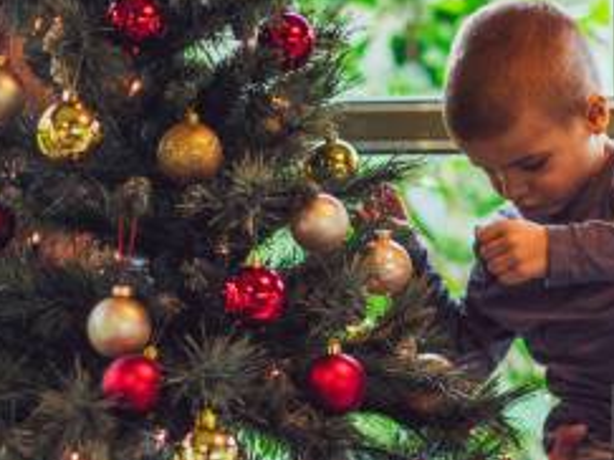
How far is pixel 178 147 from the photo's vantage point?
5.05 feet

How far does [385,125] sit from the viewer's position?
2.34m

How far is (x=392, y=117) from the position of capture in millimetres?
2339

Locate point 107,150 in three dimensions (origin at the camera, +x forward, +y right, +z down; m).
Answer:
(1.58, -0.19, -0.08)

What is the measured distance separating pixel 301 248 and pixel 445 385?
0.20m

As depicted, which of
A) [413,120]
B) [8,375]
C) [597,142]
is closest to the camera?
[8,375]

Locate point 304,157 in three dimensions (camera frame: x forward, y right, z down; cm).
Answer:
(162, 0, -7)

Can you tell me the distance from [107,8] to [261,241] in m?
0.27

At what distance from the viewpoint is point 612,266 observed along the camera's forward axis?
1.79 metres

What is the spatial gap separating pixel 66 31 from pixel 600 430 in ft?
2.64

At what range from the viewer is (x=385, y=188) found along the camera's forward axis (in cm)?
171

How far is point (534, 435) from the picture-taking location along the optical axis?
2383mm

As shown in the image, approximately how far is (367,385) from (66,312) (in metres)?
0.31

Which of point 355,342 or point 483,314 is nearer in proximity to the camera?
point 355,342

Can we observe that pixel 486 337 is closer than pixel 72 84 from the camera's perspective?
No

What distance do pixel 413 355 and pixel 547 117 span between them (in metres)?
0.38

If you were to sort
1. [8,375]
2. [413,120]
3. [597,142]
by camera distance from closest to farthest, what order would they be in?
[8,375]
[597,142]
[413,120]

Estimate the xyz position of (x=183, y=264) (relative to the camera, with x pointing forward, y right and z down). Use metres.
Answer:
(1.56, -0.12, 0.03)

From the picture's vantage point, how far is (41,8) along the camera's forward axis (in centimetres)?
163

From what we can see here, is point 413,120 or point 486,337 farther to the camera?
point 413,120

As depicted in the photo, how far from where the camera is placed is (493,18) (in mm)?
1879

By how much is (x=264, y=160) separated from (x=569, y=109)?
46cm

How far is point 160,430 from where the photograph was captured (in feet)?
5.02
